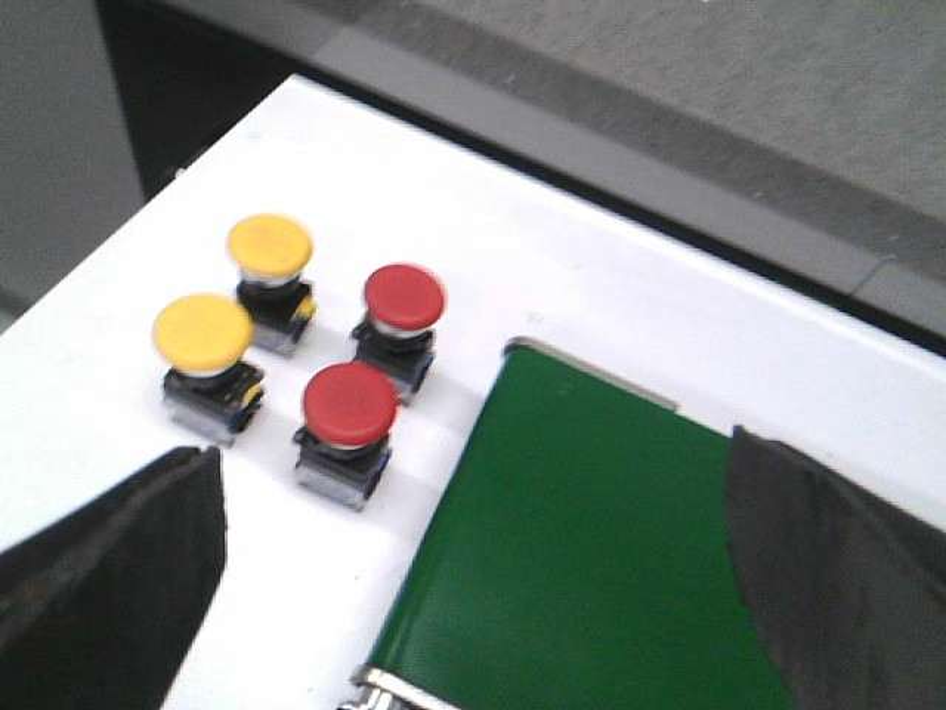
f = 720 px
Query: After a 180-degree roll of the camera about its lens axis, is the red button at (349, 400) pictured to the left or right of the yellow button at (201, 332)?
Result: left
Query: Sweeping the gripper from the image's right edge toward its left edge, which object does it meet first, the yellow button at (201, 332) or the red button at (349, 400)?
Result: the red button
